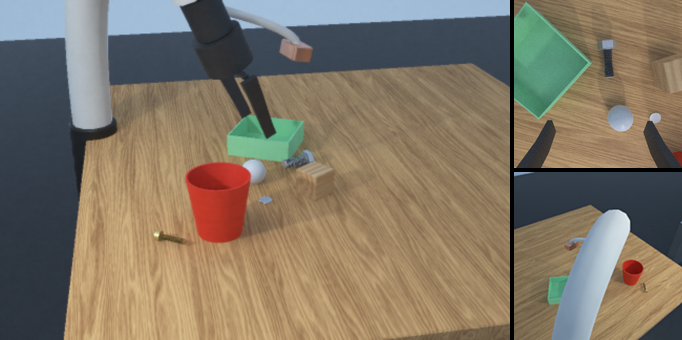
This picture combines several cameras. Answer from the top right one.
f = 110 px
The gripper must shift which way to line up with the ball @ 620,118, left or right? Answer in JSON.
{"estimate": "right"}
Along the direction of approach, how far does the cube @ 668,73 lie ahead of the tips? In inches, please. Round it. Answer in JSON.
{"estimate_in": 2}
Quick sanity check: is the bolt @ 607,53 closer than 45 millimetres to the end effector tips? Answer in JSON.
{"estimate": false}
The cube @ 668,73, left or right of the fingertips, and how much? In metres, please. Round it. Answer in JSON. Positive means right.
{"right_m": 0.09}
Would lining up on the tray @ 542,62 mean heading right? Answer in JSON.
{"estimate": false}
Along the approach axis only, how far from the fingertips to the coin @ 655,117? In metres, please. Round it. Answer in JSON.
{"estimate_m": 0.06}
